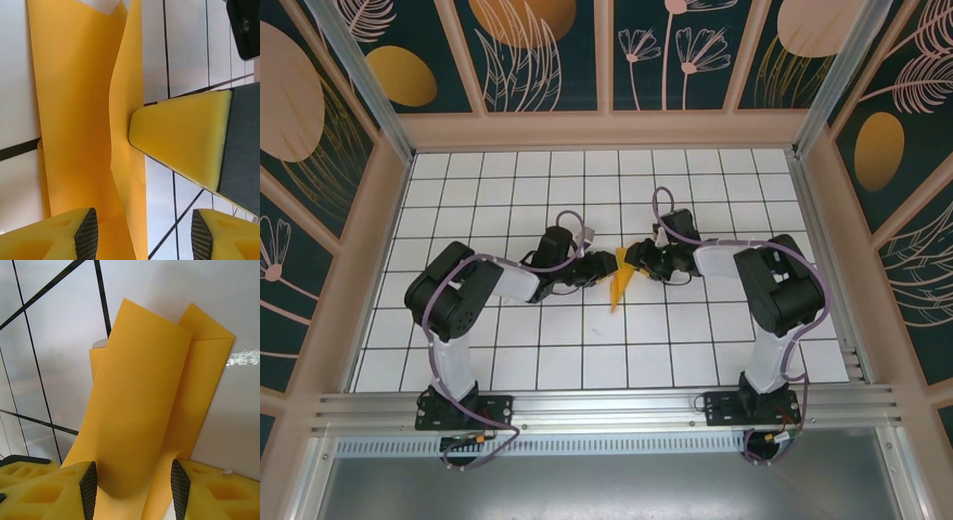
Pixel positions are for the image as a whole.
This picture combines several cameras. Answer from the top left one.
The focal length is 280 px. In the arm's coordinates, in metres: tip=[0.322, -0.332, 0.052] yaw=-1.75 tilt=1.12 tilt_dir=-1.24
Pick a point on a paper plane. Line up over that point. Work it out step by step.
Paper plane: pixel (78, 90)
Spot straight below the gripper: (57, 203)
Offset right in the picture ≈ 0.011 m
Offset up in the picture ≈ 0.048 m
Picture right, in the arm's axes = (cos(yaw), sin(yaw)) = (cos(-1.75), sin(-1.75)) = (-0.178, -0.984)
Picture up, in the arm's axes = (-sin(yaw), cos(yaw)) = (0.984, -0.178)
Move = offset right · picture right + offset up · picture up = 0.011 · (-0.178, -0.984) + 0.048 · (0.984, -0.178) = (0.045, -0.019) m
New position = tip + move = (0.322, -0.332) + (0.045, -0.019) = (0.367, -0.351) m
Distance to move = √(0.045² + (-0.019)²) = 0.049 m
Lined up before the move (within 0.02 m)? 0.049 ≥ 0.02, so no
